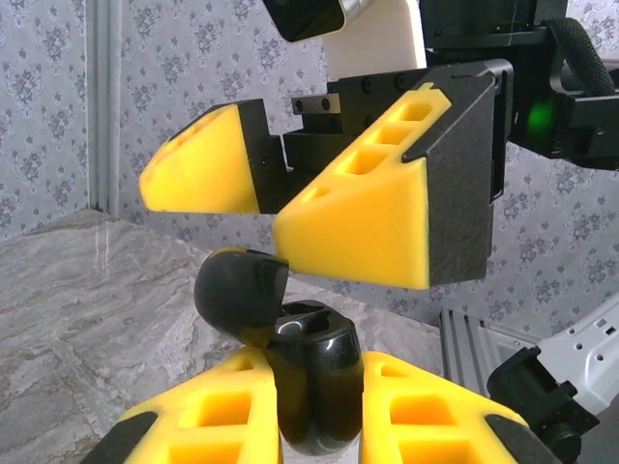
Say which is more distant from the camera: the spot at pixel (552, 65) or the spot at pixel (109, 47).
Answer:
Comparing how far the spot at pixel (552, 65) and the spot at pixel (109, 47) are from the camera, the farther is the spot at pixel (109, 47).
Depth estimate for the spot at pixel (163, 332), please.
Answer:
The distance between the camera and the spot at pixel (163, 332) comes out to 503 millimeters.
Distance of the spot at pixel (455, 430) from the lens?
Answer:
Seen from the camera, the spot at pixel (455, 430) lies at a depth of 58 millimeters.
